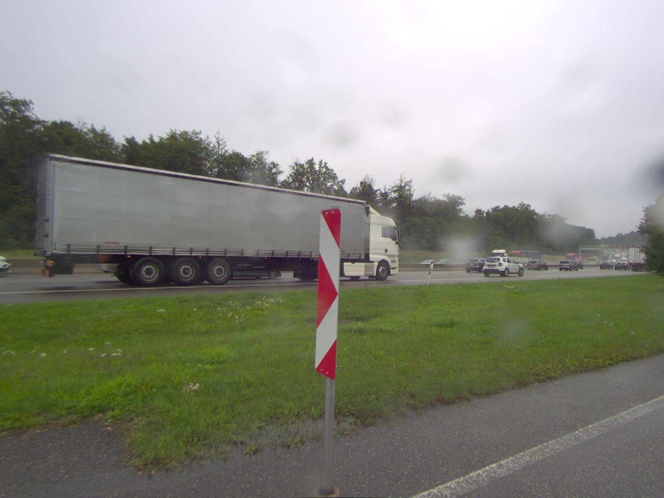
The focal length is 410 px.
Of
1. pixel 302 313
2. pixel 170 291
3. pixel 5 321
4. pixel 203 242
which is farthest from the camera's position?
pixel 203 242

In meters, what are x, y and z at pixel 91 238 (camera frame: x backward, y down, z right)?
(-13.29, -0.31, -7.70)

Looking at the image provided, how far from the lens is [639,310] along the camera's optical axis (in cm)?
906

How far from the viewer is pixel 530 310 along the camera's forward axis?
916 centimetres

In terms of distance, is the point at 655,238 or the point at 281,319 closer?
the point at 281,319

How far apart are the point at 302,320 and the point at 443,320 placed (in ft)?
11.0

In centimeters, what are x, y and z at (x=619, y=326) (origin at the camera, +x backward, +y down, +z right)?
(-741, 138, 532)

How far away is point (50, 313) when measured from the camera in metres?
8.06

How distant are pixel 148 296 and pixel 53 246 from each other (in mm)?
5005

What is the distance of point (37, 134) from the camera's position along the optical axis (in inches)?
484

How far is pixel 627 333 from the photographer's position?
7.00 meters

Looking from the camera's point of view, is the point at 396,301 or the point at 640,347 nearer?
the point at 640,347

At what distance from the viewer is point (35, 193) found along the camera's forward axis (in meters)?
12.4

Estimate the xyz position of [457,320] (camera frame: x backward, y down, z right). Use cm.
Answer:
(-780, 132, 242)

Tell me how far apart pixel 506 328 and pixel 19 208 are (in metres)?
13.4

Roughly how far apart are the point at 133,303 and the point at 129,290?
2.57 m

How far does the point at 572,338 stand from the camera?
659cm

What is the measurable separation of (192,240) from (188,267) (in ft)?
3.30

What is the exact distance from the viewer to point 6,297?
9.61 m

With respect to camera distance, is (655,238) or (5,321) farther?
(655,238)

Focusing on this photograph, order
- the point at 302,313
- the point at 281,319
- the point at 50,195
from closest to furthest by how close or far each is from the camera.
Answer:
1. the point at 281,319
2. the point at 302,313
3. the point at 50,195

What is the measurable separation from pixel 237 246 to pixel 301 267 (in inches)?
128

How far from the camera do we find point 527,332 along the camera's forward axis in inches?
266
